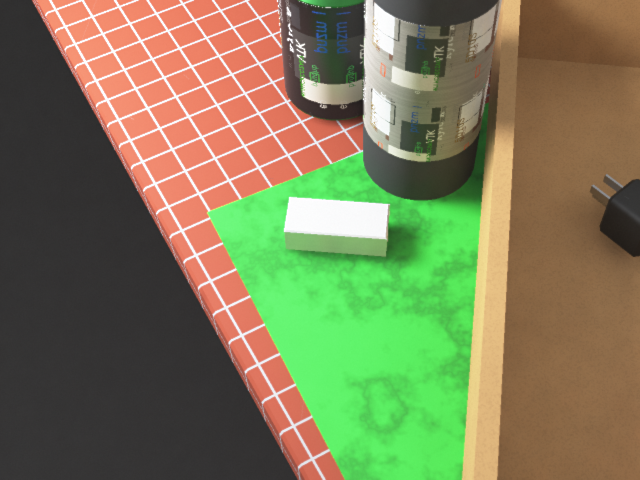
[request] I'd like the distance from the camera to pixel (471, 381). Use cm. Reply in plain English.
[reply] Looks like 51.8 centimetres.
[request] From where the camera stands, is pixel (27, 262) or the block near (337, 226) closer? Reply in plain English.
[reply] The block near (337, 226) is closest.
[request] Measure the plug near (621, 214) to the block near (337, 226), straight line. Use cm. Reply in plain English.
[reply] 17.1 centimetres or so.
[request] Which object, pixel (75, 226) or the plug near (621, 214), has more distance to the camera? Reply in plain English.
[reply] My answer is pixel (75, 226).
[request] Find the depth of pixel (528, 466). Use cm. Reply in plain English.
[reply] Maybe 50.7 centimetres.
